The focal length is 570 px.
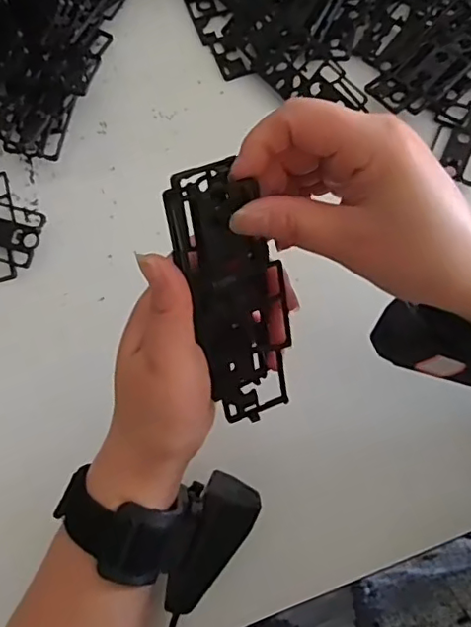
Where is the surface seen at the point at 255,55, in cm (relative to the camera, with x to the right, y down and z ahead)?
(1.5, -19.7, 42.0)

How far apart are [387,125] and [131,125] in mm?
251

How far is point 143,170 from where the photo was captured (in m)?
0.404

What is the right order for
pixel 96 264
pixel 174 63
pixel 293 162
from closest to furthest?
pixel 293 162, pixel 96 264, pixel 174 63

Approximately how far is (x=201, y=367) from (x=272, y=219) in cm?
7.5

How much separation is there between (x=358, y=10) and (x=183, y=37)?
0.139m

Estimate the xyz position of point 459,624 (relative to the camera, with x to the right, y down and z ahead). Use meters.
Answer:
(0.110, 0.152, 0.290)

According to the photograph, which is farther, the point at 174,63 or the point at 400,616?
the point at 174,63

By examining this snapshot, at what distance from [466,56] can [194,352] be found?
0.308 metres

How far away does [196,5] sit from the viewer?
43.7cm

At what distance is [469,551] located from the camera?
461 millimetres

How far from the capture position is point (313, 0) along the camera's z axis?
1.371 ft

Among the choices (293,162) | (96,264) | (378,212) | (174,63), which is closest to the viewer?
(378,212)

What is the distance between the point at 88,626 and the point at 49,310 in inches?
7.46

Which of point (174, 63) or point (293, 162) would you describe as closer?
point (293, 162)

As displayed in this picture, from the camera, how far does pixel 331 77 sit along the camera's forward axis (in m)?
0.398

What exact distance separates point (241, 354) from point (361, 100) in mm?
221

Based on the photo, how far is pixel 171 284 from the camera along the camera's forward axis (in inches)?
9.32

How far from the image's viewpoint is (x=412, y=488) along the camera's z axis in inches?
16.15

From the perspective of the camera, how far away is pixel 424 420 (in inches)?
15.94

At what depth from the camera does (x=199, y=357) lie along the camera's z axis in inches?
10.05

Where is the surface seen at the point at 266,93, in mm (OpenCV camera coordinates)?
(22, -166, 414)

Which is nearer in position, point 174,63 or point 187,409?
point 187,409
